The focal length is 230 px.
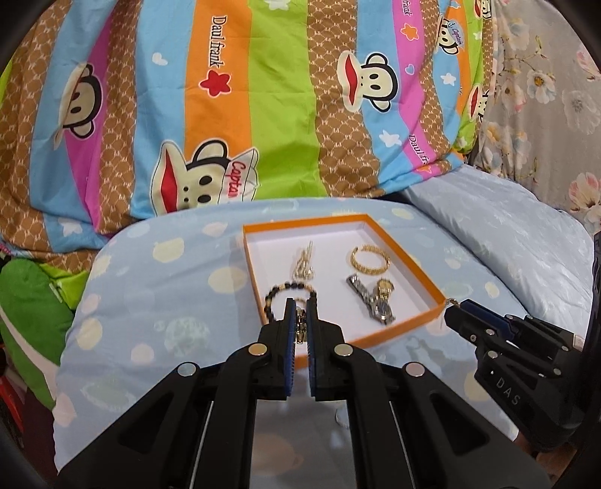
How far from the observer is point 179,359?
18.3 centimetres

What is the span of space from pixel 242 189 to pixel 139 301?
29.1 cm

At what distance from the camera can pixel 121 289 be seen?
0.755ft

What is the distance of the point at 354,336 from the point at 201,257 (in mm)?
220

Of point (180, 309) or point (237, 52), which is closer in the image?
point (180, 309)

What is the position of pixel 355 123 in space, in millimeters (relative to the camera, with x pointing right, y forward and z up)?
(134, 497, 292)

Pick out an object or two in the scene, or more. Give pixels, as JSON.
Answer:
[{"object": "small gold dangly earring", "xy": [299, 326]}]

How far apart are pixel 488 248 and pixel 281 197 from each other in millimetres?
416

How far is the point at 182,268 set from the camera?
0.275 m

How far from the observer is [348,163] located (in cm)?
49.6

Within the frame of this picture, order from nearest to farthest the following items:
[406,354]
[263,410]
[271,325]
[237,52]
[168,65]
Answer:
1. [271,325]
2. [263,410]
3. [406,354]
4. [168,65]
5. [237,52]

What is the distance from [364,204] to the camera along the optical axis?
0.465 m

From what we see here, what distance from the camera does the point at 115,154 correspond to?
1.166 feet

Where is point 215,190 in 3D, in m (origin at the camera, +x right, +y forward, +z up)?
(-0.163, 0.414, 0.103)

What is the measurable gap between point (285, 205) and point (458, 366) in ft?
1.241

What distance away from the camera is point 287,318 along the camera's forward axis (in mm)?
100

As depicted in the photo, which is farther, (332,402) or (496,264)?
(496,264)

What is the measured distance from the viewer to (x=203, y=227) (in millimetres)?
347
